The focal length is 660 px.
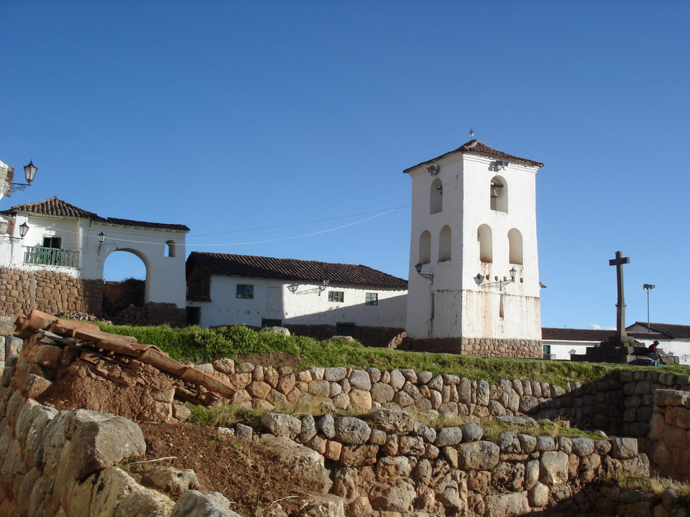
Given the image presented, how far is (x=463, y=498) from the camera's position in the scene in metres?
8.74

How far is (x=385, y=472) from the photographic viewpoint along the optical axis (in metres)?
8.44

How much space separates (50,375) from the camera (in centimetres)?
729

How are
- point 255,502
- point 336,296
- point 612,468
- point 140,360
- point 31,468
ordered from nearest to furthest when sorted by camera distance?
point 255,502
point 31,468
point 140,360
point 612,468
point 336,296

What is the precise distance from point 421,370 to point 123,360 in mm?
8328

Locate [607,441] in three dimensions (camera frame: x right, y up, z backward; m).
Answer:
(3.99, -2.78, -9.95)

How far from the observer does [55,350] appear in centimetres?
737

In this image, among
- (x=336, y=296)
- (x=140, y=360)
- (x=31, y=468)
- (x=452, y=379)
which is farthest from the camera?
(x=336, y=296)

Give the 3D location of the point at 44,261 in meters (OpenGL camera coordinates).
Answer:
(-11.42, -0.10, -24.95)

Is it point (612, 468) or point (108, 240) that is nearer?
point (612, 468)

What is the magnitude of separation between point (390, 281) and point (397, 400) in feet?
62.2

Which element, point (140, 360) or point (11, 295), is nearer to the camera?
point (140, 360)

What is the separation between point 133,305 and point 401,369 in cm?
1621

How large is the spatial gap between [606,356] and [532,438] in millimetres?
16057

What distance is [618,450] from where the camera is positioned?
389 inches

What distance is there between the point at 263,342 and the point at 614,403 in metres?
9.10

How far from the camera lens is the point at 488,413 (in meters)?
14.8

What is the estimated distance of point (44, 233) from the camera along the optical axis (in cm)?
2558

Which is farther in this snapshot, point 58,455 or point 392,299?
point 392,299

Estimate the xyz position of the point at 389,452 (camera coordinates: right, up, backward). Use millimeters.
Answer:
(582, -2507, -8484)

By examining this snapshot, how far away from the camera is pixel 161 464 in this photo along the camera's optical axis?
4.94 metres

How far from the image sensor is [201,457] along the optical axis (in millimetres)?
5492

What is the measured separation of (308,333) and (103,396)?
74.5ft
